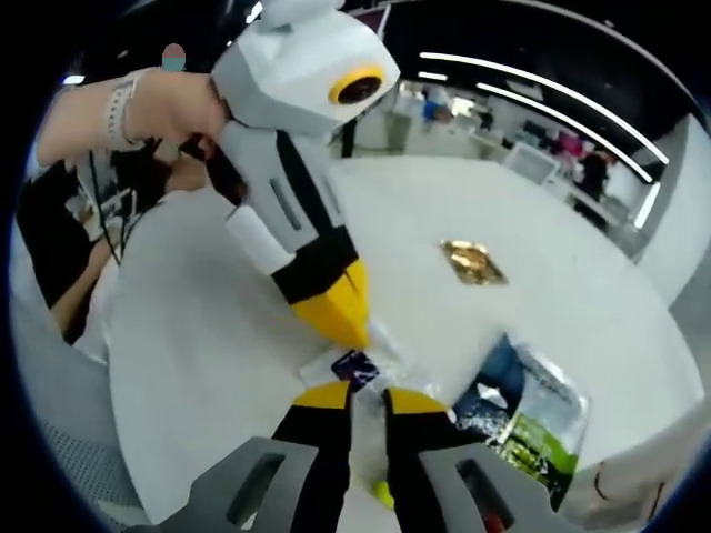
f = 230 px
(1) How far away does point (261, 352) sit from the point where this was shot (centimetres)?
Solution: 12.8 centimetres.
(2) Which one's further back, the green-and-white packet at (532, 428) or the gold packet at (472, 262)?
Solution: The gold packet.
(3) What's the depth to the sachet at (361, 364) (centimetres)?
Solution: 13.5 centimetres.
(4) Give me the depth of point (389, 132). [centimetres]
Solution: 299.5 centimetres.
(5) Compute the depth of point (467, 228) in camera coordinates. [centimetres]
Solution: 28.8 centimetres.
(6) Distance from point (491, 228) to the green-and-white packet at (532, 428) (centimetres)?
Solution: 27.4 centimetres.
